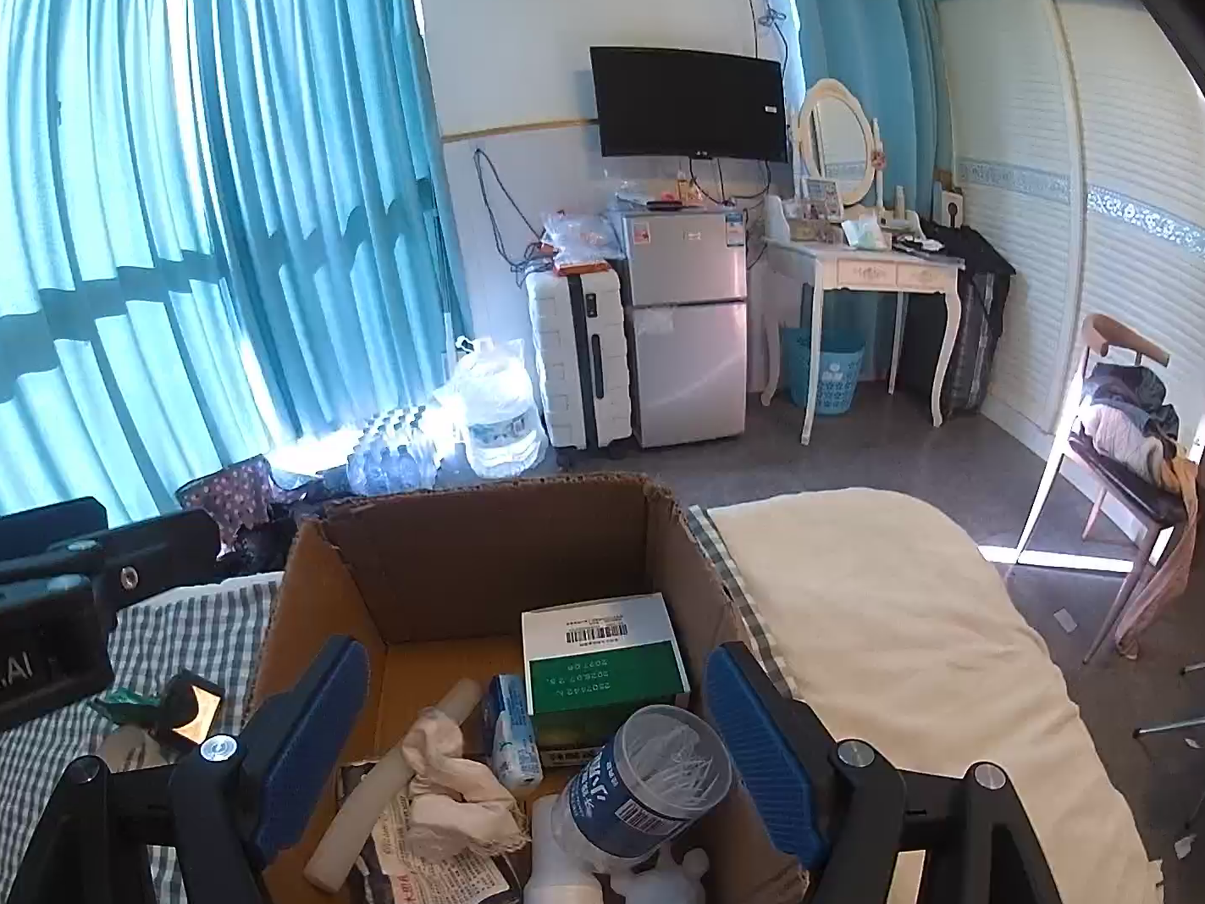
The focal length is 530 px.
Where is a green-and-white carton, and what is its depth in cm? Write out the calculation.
Pixel: (604, 656)
Edge pixels: (525, 690), (677, 645)
Apparent size = sqrt((677 - 525)^2 + (690 - 645)^2) = 159 px
Physical size: about 9.0 cm
Distance = focal length * physical size / apparent size = 530 * 9.0 / 159 = 30.0 cm
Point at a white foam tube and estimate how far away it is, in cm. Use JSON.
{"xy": [388, 783], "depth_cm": 25.8}
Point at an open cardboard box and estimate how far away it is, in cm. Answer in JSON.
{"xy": [472, 546], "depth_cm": 33.2}
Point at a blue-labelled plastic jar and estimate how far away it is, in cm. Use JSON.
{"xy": [642, 791], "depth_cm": 19.2}
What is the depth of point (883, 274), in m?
1.36
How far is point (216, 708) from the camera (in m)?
0.35
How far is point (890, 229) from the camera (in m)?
1.43
